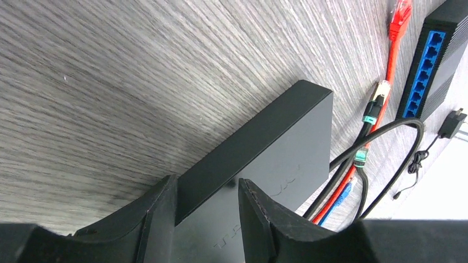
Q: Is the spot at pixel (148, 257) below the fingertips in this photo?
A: Yes
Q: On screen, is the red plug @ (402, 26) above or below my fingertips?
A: Above
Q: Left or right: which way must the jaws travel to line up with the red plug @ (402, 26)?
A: Right
